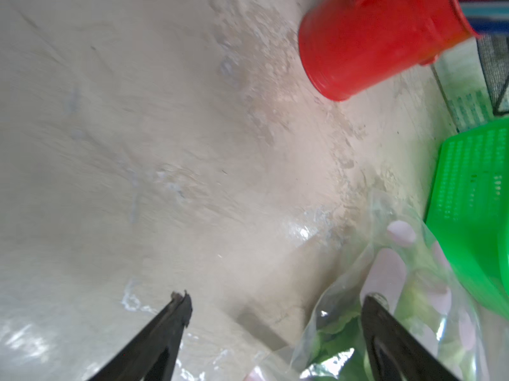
left/right distance from the fingertips to the red cup at pixel (370, 50)
I need it in cm. Use signs: + is right. 7.3
With 9 cm more along my pointing direction, would I still be short of the red cup at pixel (370, 50)? Reply YES or NO. YES
